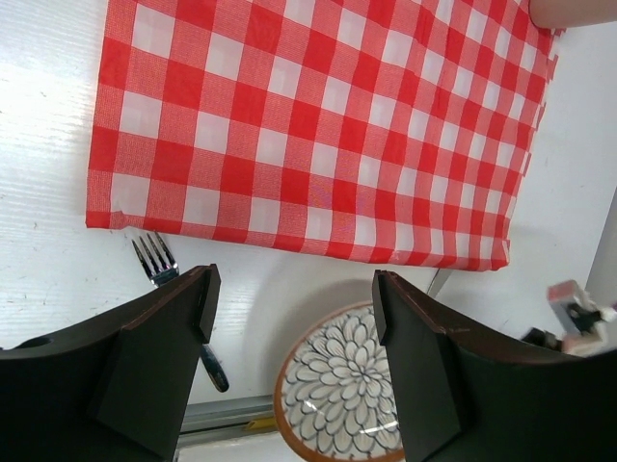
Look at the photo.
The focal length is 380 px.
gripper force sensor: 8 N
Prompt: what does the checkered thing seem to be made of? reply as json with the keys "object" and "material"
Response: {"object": "checkered cloth", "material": "fabric"}

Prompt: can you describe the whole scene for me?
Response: a red and white checkered cloth is spread over a white surface. a fork with a dark handle lies next to it, along with a round item that has a petal-like pattern. the two dark gripper fingers show at the bottom of the view.

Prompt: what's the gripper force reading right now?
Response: 8 newtons

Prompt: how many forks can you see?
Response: just one

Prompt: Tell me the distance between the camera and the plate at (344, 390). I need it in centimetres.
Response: 42.1

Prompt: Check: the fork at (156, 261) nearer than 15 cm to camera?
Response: no

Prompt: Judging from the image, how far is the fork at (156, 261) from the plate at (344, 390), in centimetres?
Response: 24.6

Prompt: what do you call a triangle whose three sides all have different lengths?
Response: it's called a scalene triangle.

